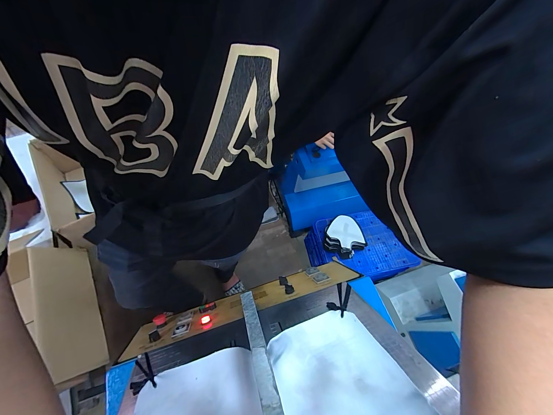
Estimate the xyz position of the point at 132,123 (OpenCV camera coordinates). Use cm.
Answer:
(-13.4, -7.9, 21.9)

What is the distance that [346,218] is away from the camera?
144.0 cm

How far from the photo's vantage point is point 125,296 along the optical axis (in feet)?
2.324

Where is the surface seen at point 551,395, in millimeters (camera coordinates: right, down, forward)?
(172, 118, 148)

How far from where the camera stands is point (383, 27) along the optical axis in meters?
0.135

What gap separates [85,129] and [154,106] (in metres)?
0.070

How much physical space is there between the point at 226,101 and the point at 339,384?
406 millimetres

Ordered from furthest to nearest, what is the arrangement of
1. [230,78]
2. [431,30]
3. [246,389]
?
1. [246,389]
2. [230,78]
3. [431,30]

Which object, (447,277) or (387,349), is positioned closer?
(387,349)

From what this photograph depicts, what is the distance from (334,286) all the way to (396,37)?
528 mm

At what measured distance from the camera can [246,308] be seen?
28.9 centimetres

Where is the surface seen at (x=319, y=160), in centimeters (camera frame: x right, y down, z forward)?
(21.5, -23.4, 116.1)

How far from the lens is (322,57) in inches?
6.07

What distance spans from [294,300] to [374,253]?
1.078 meters

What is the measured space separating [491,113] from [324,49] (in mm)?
109

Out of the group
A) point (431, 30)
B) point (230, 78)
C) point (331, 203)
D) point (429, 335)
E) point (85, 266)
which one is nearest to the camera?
point (431, 30)

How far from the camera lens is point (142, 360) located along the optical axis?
46.8 centimetres

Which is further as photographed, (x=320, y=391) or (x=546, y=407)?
(x=320, y=391)

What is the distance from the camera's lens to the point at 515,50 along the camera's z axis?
120 millimetres

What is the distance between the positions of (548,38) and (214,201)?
0.359m

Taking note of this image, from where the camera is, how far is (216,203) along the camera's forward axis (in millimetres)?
381

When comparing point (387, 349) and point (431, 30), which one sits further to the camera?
point (387, 349)

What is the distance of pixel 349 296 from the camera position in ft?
1.740
